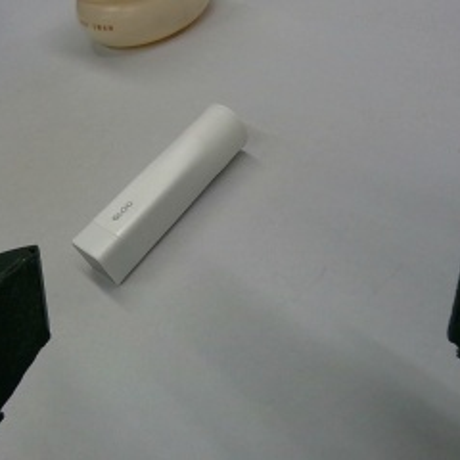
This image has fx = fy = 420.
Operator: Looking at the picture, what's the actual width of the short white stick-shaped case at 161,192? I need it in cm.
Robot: I'd estimate 2.4 centimetres.
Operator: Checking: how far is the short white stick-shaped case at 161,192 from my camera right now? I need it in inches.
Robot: About 6.8 inches from the camera.
